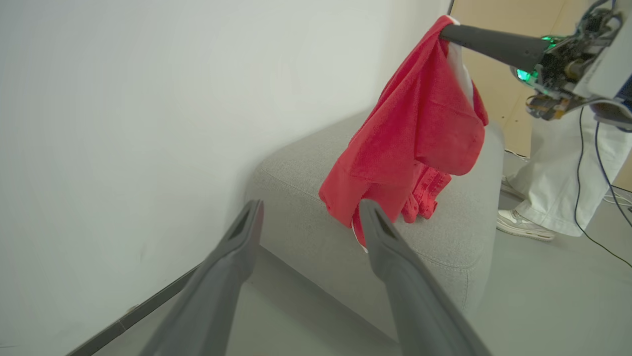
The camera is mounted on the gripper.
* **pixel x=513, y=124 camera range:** 164 cm
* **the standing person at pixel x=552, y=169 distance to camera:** 82 cm
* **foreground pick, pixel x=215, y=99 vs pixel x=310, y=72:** pixel x=215, y=99
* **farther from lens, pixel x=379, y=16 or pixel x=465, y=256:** pixel x=379, y=16
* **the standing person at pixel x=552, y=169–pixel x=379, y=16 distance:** 82 cm
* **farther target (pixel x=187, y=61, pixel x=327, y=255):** pixel x=327, y=255
